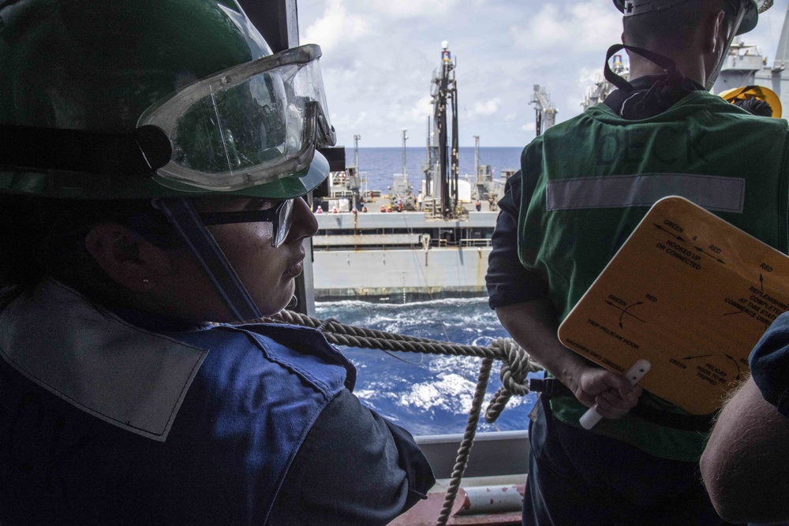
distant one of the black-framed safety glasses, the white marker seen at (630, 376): the white marker
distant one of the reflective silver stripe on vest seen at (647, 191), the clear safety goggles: the reflective silver stripe on vest
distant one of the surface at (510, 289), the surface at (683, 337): the surface at (510, 289)
